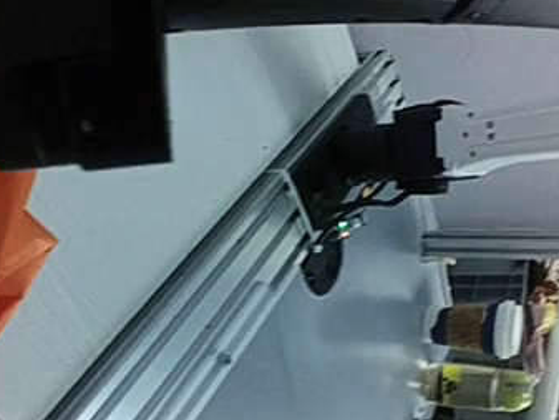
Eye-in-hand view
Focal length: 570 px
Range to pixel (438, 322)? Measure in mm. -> About 857 mm.
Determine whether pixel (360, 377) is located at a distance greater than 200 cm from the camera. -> no
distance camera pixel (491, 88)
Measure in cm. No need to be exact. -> Roughly 69 cm from the viewpoint.
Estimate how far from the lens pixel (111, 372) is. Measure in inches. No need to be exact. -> It's roughly 14 in from the lens.
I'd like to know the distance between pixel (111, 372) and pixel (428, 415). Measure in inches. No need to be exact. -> Best guess: 27 in.
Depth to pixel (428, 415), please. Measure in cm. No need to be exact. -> I'd say 90 cm.
